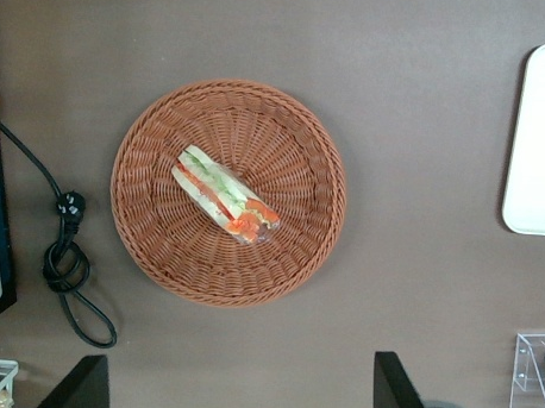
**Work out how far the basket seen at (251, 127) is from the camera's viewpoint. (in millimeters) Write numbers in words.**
Six hundred ten millimetres.

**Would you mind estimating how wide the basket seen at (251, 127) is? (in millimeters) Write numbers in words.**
Two hundred ninety-one millimetres.

